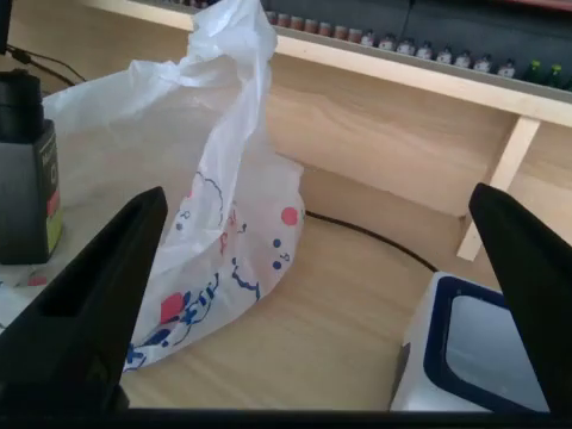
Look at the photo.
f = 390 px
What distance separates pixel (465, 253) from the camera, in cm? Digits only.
41.2

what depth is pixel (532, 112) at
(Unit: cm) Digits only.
33.2

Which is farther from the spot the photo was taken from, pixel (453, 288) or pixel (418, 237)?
pixel (418, 237)

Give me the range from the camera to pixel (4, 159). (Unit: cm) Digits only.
26.3

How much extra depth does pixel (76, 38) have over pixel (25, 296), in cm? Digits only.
39.9

